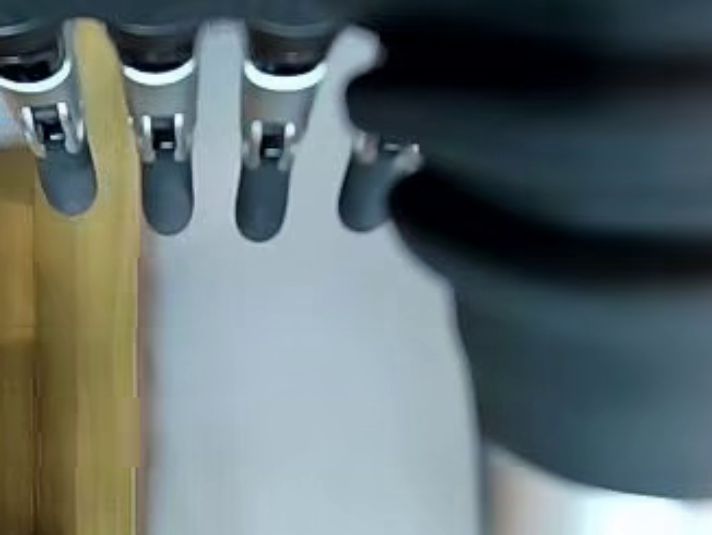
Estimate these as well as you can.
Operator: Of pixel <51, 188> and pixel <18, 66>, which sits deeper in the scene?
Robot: pixel <51, 188>
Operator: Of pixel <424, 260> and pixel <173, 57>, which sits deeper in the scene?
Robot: pixel <173, 57>
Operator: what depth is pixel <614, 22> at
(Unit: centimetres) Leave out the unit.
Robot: 5.2
